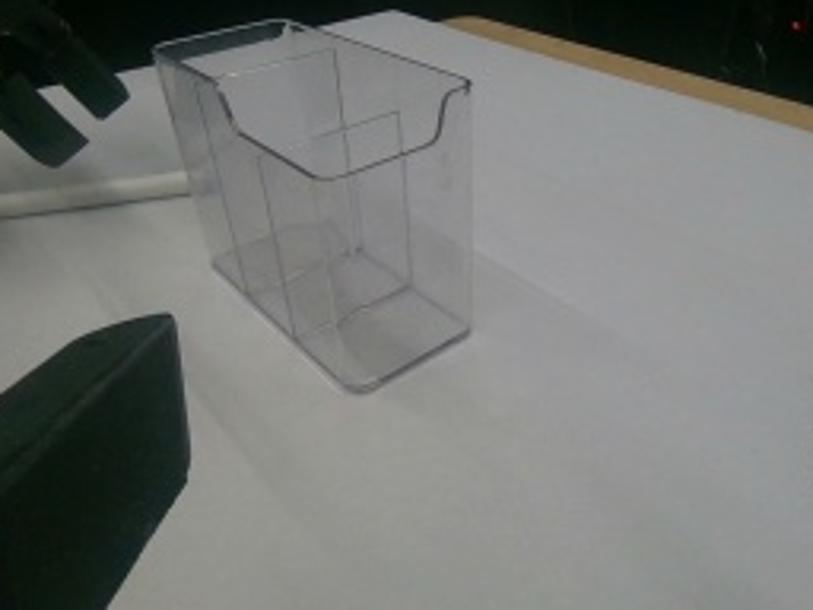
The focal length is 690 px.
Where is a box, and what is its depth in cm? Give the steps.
Location: (322, 125)
Edges: (301, 25), (381, 382)
Size in the image = sqrt((381 - 301)**2 + (382 - 25)**2) = 366 px
Real size ~ 15.1 cm
Depth = focal length * real size / size in the image = 690 * 15.1 / 366 = 28.5 cm
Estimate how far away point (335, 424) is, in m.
0.241
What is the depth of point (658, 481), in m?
0.217
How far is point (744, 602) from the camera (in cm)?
18.3
